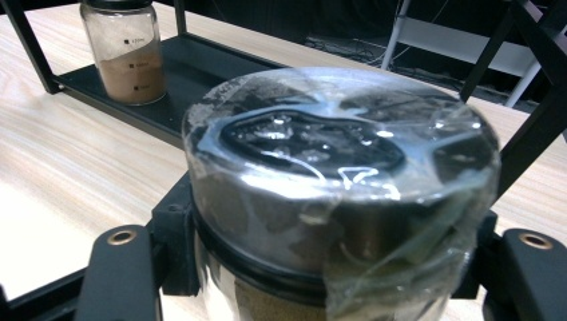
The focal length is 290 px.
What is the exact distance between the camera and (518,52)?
150.4cm

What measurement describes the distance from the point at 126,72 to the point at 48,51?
0.22 metres

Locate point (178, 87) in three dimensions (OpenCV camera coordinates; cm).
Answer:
(-11.9, -8.3, 33.2)

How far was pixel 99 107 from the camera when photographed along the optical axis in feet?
1.02

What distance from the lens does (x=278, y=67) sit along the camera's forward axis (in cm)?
40.4

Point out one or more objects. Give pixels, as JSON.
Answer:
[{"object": "jar", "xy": [337, 194]}]

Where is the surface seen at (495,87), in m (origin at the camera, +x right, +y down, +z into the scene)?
(1.453, -0.497, 1.973)

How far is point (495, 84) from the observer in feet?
6.45

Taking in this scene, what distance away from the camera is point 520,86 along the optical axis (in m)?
1.55

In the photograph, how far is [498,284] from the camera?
0.225 ft

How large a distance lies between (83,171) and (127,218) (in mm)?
67

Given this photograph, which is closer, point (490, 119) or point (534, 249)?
point (534, 249)

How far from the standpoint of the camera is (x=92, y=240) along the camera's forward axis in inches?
7.67

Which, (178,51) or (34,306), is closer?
(34,306)

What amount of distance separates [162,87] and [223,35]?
257mm

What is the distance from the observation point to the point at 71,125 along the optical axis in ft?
0.92

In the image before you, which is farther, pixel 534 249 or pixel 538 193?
pixel 538 193

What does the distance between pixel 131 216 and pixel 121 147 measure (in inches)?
3.31
